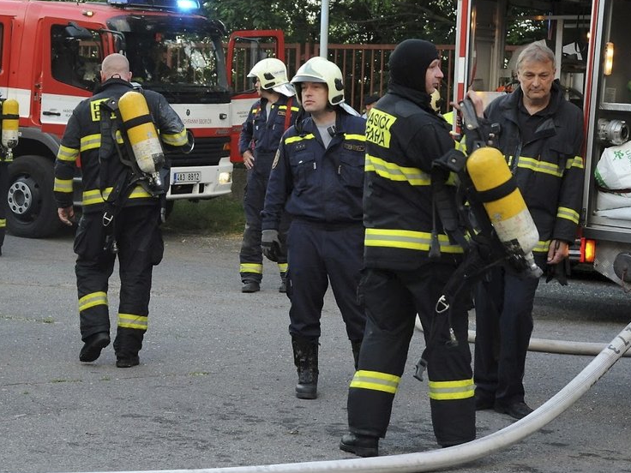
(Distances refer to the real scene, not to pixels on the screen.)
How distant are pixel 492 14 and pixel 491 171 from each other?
4.48m

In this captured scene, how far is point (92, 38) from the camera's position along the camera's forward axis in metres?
12.2

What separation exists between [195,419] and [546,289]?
5.15m

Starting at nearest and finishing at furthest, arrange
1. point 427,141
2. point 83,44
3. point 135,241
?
point 427,141, point 135,241, point 83,44

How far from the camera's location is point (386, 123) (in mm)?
5095

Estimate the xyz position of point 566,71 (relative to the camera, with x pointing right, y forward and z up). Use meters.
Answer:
(1.92, 9.12, 1.26)

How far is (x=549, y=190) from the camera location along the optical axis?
5886mm

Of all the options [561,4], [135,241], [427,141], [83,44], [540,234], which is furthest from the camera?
[83,44]

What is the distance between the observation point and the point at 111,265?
706 centimetres

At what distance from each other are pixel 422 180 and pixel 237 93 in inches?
339

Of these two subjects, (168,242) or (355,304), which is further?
(168,242)

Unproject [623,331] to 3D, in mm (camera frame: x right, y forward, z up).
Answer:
(1437, 5555, -442)

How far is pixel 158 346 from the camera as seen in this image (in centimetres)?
760

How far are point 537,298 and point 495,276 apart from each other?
379 cm

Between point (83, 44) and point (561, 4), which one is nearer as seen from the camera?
point (561, 4)

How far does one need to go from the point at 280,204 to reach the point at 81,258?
4.30 feet

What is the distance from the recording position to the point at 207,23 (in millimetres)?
13173

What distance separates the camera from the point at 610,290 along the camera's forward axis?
10.3 m

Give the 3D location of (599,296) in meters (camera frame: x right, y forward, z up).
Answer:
(2.37, 9.93, -0.50)

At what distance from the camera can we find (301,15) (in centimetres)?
1696

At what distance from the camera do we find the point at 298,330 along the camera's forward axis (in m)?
6.36

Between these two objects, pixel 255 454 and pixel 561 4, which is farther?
pixel 561 4

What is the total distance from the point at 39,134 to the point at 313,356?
7.10m
